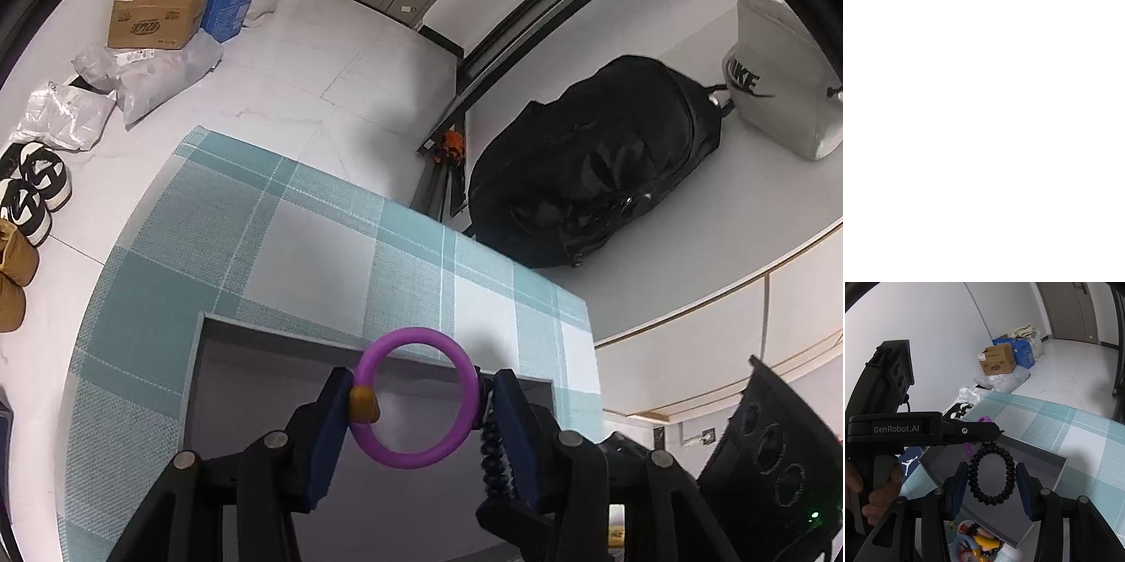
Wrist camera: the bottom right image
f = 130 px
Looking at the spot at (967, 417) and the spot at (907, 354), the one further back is the spot at (967, 417).
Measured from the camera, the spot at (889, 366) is 9.0 cm away.
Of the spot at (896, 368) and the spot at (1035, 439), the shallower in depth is the spot at (896, 368).
